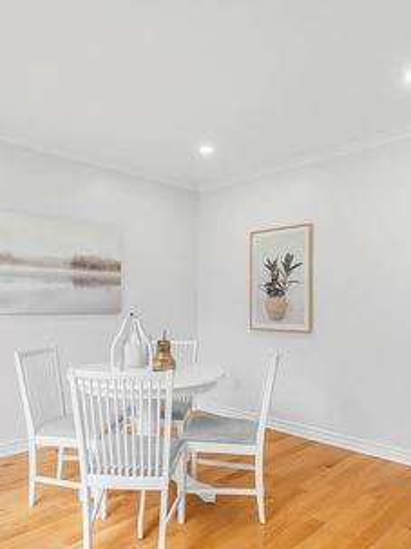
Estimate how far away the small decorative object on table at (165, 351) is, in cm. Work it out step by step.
Edge pixels: (164, 331), (164, 371)
True size ≈ 24.9 cm
Apparent size = 371 − 331 = 40 px
Focal length ≈ 430 px
Distance from the camera = focal length × true size ÷ apparent size = 430 × 24.9 ÷ 40 = 267.7 cm
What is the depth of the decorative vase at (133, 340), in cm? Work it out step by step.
Edge pixels: (129, 311), (129, 369)
True size ≈ 37.1 cm
Apparent size = 369 − 311 = 58 px
Distance from the camera = focal length × true size ÷ apparent size = 430 × 37.1 ÷ 58 = 275.1 cm
